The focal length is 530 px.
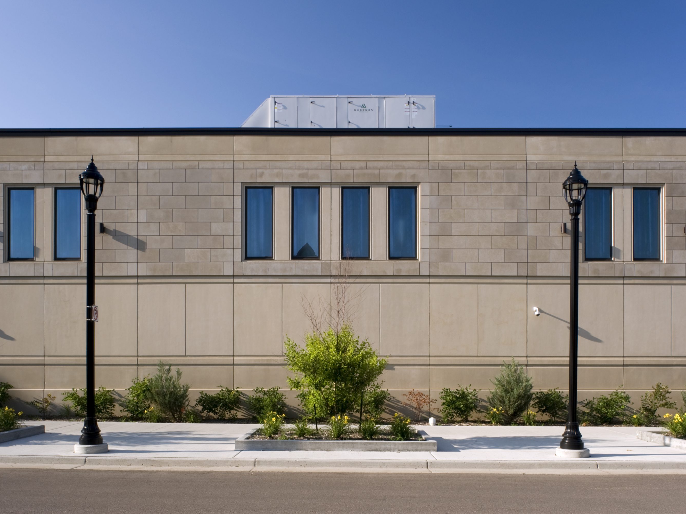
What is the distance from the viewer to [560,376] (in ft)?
51.1

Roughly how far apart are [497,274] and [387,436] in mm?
6256

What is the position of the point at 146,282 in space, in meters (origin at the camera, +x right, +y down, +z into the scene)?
(-5.86, 0.76, 15.58)

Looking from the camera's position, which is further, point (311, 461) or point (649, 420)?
point (649, 420)

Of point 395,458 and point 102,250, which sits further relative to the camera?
point 102,250

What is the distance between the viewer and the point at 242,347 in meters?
15.5

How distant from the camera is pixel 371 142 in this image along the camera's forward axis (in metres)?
15.9

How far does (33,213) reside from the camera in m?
15.7

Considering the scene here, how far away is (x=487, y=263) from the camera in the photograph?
618 inches

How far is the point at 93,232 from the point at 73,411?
22.5 feet

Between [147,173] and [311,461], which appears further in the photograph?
[147,173]

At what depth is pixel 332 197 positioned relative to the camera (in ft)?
51.7

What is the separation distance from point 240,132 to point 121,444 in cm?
911

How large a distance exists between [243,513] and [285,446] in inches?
145

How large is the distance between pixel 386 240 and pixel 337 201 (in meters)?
1.88

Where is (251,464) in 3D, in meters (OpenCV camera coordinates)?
(-1.81, 4.10, 10.36)

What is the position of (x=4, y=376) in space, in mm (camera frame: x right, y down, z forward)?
(-9963, 3505, 15318)

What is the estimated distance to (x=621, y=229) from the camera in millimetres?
15904

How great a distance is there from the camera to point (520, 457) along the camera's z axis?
10.7 metres

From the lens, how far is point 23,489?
28.4ft

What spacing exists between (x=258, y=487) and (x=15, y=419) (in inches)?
307
